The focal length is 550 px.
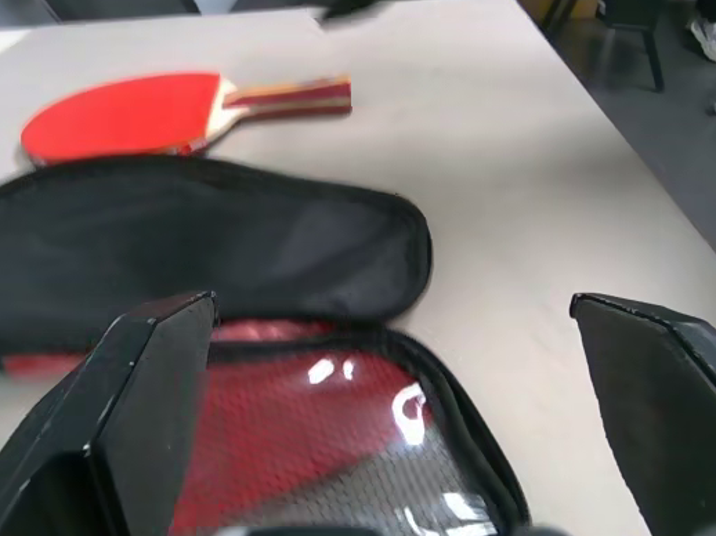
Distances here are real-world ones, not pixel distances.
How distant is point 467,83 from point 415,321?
0.293 metres

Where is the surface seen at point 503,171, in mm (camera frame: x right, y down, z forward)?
(95, -63, 356)

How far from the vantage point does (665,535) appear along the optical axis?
7.6cm

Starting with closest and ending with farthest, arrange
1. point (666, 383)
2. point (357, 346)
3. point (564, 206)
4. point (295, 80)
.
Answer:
point (666, 383) → point (357, 346) → point (564, 206) → point (295, 80)

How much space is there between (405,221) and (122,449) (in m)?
0.248

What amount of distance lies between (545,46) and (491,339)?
39.9 cm

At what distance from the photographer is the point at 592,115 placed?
0.410 m

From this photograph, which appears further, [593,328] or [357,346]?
[357,346]

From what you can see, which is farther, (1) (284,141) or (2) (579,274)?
(1) (284,141)

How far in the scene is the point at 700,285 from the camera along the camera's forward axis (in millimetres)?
265

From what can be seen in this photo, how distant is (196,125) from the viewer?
0.410 metres

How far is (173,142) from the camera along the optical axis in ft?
1.281

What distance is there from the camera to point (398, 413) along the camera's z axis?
0.667ft

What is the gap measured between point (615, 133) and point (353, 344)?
0.900 ft

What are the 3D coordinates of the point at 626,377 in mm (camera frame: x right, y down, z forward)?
(42, 17, 86)

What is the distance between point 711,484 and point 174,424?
72 mm

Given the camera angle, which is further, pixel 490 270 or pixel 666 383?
pixel 490 270

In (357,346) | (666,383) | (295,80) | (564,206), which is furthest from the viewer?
(295,80)

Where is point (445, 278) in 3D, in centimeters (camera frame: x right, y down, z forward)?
(4.4, 0.5, 27.7)

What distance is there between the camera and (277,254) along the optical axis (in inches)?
11.57

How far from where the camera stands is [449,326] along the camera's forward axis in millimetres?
249

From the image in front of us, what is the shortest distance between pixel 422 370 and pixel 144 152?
269mm

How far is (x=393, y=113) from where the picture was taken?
1.425 feet
